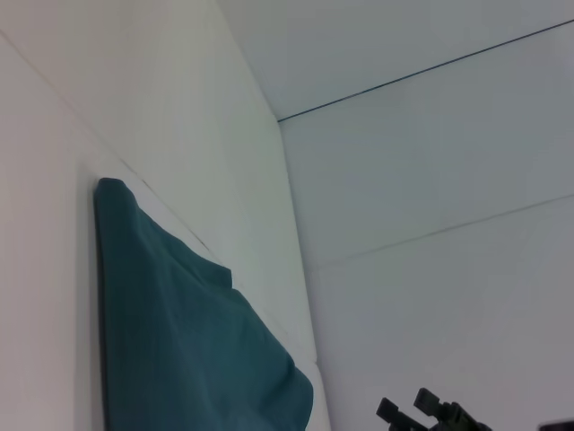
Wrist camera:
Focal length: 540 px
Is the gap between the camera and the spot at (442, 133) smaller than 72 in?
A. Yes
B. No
A
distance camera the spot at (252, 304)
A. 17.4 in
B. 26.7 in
B
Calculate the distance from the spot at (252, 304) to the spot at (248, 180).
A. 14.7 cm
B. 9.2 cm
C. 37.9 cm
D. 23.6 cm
D
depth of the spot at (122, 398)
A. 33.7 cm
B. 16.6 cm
A
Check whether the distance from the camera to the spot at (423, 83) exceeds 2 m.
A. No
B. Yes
A
